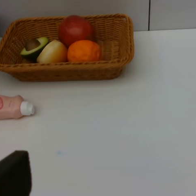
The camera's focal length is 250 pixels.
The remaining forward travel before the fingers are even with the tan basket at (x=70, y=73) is 38.5 cm.
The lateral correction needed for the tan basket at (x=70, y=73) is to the left.
